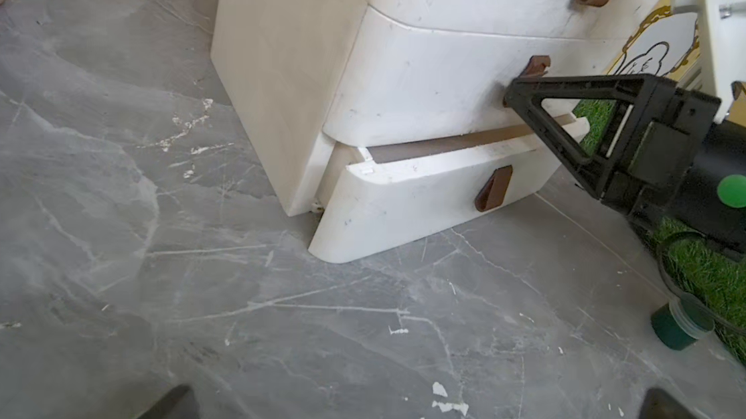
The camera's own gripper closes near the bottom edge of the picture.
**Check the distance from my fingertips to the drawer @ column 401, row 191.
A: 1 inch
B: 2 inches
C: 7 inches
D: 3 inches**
C

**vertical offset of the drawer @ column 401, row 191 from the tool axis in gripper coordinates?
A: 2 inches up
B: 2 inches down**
B

